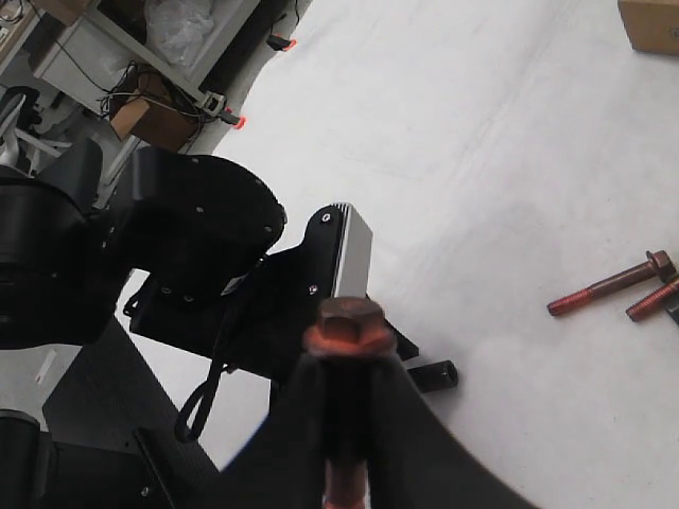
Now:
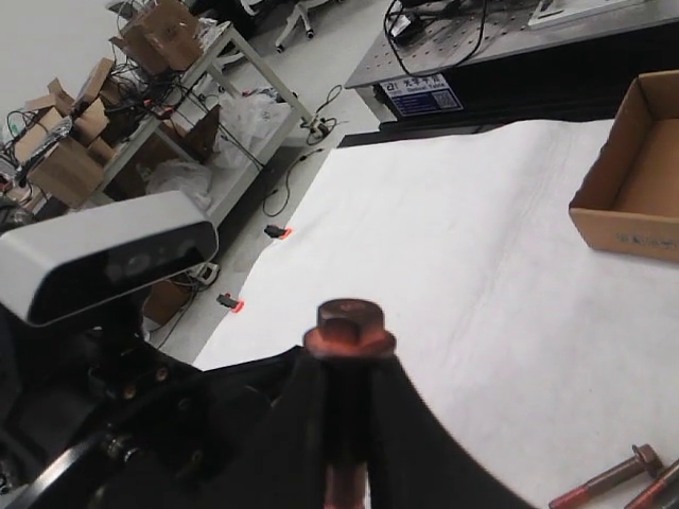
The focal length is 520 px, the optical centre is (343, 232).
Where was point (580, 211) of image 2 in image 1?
[629, 0]
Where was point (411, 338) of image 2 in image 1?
[418, 153]
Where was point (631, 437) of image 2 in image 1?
[647, 243]
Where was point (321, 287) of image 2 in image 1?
[327, 100]
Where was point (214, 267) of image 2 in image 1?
[220, 98]
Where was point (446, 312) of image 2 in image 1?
[461, 124]
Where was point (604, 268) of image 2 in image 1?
[646, 72]
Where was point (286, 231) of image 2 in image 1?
[291, 42]
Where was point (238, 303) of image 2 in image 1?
[239, 120]
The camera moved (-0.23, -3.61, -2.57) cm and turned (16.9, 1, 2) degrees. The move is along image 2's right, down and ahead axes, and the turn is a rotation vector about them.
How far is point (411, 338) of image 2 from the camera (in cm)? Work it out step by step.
Match in image 1: (418, 153)
Lens distortion: small
Corrected for the turn = (418, 153) rotated by (-16.9, -1, -2) degrees = (408, 305)
Disparity in y = 305 − 338 = -33 px
Pixels from centre = 305 − 232 = 73 px
Depth = (focal length × move down − pixels from centre × move ahead) / disparity = (520 × (-3.61) − 73 × (-2.57)) / (-33) = (-1877.2 − (-187.61)) / (-33) = -1689.59 / (-33) = 51.2 cm
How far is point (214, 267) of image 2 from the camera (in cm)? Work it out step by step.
Match in image 1: (220, 98)
Lens distortion: small
Corrected for the turn = (220, 98) rotated by (-16.9, -1, -2) degrees = (212, 258)
Disparity in y = 258 − 267 = -9 px, too small to triangulate
Depth by eye ≈ 259.4 cm
